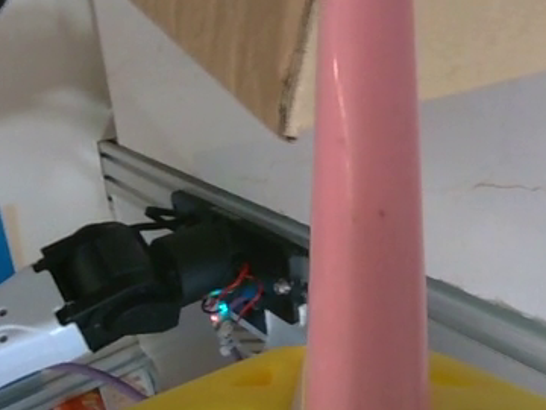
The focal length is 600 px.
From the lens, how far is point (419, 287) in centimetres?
6.1

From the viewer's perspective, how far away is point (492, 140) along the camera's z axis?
281 mm

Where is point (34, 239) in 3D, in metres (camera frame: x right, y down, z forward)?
(-0.286, 0.040, 0.763)

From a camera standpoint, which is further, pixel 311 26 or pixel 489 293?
pixel 489 293

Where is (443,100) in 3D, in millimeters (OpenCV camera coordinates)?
(89, -54, 299)

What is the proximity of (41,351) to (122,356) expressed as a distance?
420 mm

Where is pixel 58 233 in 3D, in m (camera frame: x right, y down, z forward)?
(-0.263, 0.033, 0.779)

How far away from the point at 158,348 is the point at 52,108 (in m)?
0.329

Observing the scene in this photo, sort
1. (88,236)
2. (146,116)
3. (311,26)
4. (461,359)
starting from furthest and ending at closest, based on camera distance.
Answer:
(146,116) → (88,236) → (461,359) → (311,26)

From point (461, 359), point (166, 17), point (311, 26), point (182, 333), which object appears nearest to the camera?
point (311, 26)

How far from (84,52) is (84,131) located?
0.097 meters

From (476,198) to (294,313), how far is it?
218 millimetres

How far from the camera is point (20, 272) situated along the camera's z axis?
0.459 meters

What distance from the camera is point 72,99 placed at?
747mm

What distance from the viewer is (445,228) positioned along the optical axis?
1.067 ft

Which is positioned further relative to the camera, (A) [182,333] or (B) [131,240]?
(A) [182,333]

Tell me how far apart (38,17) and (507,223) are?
1.992 feet

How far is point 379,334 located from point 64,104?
2.443ft

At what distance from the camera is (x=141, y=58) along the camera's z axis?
0.603 metres

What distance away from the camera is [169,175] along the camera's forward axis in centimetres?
62.0

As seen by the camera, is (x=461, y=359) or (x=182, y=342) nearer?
(x=461, y=359)

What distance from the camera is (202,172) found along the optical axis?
0.562m

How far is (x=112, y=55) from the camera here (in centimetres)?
66.4
